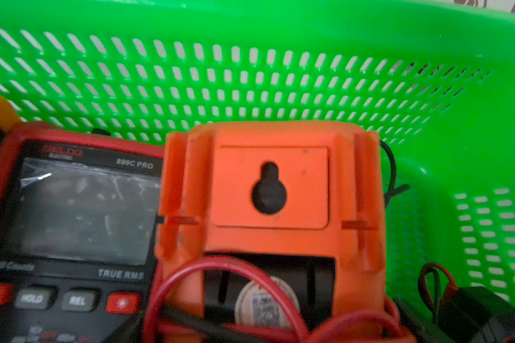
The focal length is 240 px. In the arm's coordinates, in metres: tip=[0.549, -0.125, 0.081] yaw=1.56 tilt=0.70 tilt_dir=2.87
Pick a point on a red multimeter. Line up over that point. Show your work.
Red multimeter: at (64, 210)
Going straight down, the gripper lands at: (276, 310)
Offset right in the picture ≈ -0.087 m
Offset up in the picture ≈ 0.037 m
Picture right, in the arm's axes = (cos(yaw), sin(yaw)) = (cos(1.56), sin(1.56)) = (0.011, 1.000)
Picture up, in the arm's axes = (-sin(yaw), cos(yaw)) = (-1.000, 0.011)
Move = offset right · picture right + offset up · picture up = -0.087 · (0.011, 1.000) + 0.037 · (-1.000, 0.011) = (-0.038, -0.087) m
Target = tip + move = (0.549, -0.125) + (-0.038, -0.087) = (0.511, -0.212) m
Distance to move = √((-0.038)² + (-0.087)²) = 0.095 m
Lined up already (within 0.02 m)? 0.095 ≥ 0.02, so no
